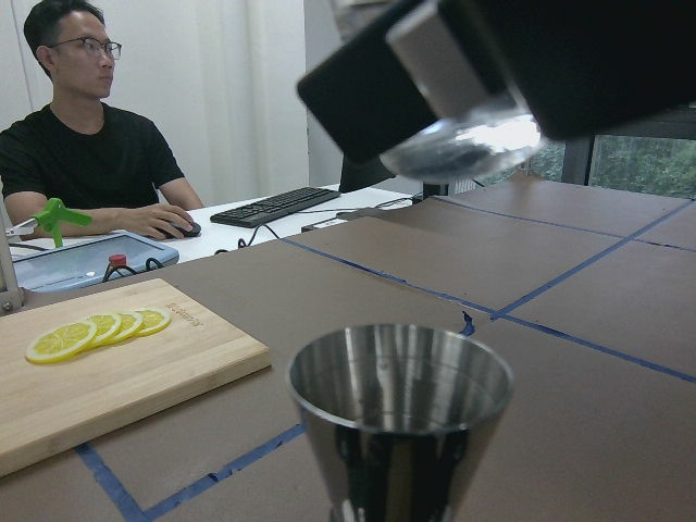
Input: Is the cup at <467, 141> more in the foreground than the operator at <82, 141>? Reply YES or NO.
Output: YES
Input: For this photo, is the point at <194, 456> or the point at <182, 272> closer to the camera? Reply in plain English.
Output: Between the point at <194, 456> and the point at <182, 272>, the one closer to the camera is the point at <194, 456>.
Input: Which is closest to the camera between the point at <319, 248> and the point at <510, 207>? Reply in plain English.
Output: Between the point at <319, 248> and the point at <510, 207>, the lens is nearest to the point at <319, 248>.
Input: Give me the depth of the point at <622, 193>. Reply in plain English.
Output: The distance from the camera to the point at <622, 193> is 1161mm.
